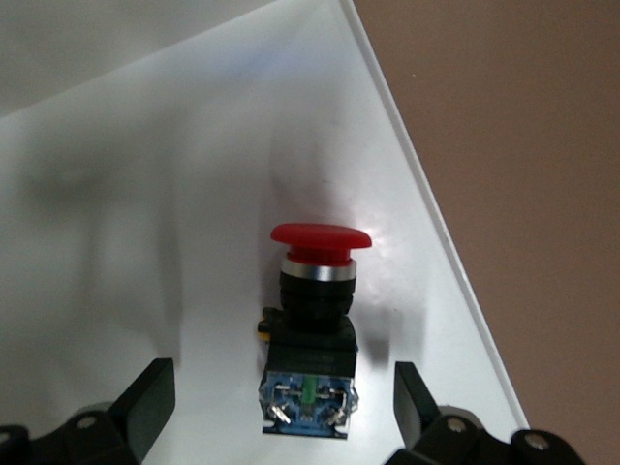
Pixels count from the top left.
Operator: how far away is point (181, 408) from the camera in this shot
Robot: approximately 17.3 cm
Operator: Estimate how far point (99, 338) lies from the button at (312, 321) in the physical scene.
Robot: approximately 10.3 cm
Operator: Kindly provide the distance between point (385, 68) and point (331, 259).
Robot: approximately 21.8 cm
